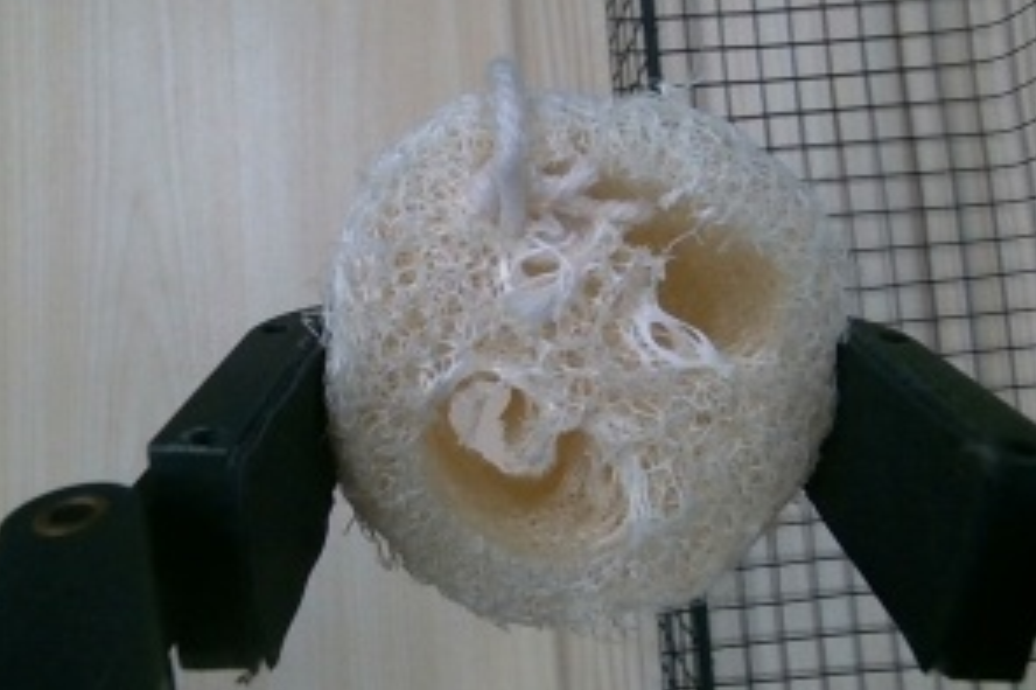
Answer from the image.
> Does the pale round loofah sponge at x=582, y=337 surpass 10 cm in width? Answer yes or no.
no
